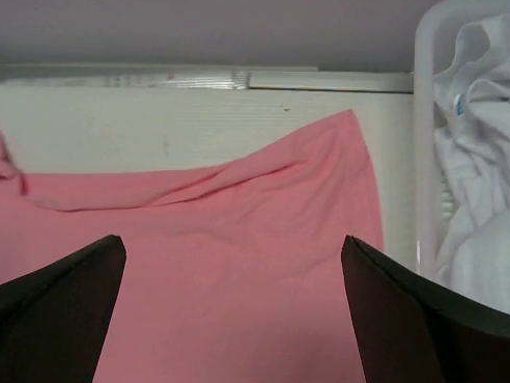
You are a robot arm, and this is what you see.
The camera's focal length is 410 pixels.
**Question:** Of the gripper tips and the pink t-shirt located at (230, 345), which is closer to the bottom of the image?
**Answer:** the pink t-shirt located at (230, 345)

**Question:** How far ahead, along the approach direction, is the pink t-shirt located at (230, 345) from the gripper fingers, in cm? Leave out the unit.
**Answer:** 5.3

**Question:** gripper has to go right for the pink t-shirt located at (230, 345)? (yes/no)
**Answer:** no

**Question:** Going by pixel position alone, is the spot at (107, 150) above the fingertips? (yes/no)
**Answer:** yes

